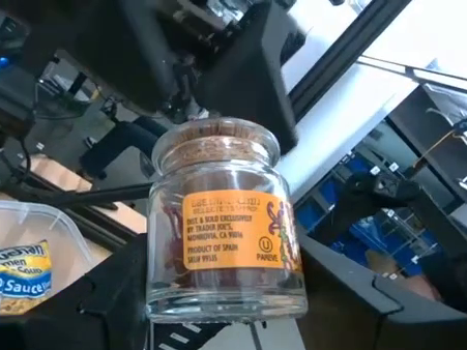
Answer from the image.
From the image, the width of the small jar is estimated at 3.8cm.
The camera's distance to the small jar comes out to 7.4cm.
